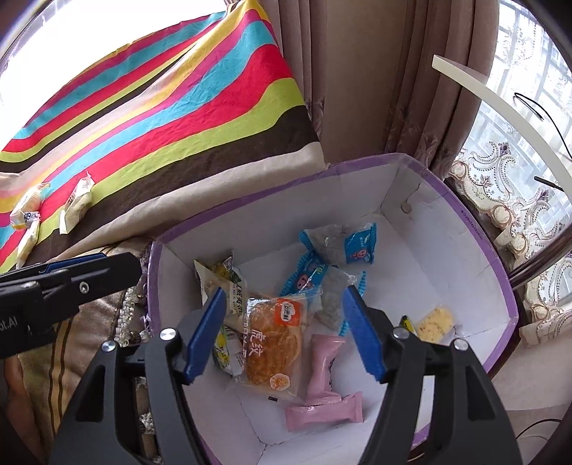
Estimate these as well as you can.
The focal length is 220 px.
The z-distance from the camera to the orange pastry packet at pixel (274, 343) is 7.4in.
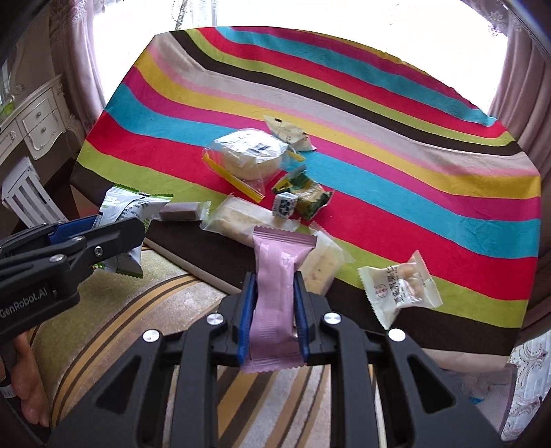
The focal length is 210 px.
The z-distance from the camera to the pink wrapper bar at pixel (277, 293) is 3.9in.
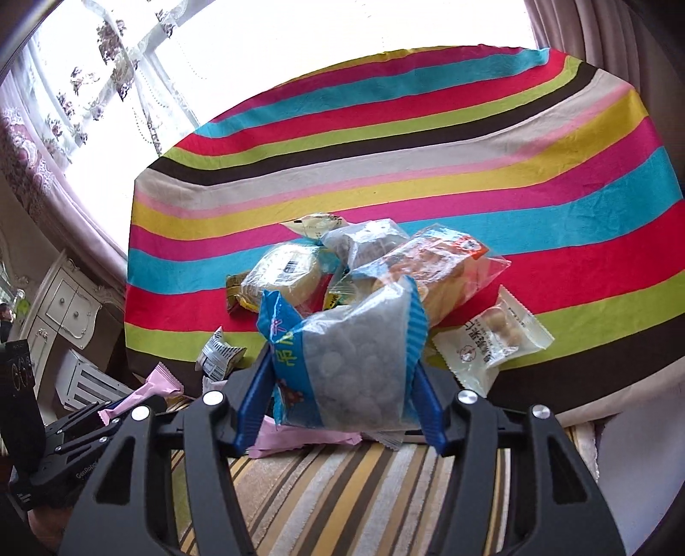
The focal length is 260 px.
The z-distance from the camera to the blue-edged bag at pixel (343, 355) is 3.9in.
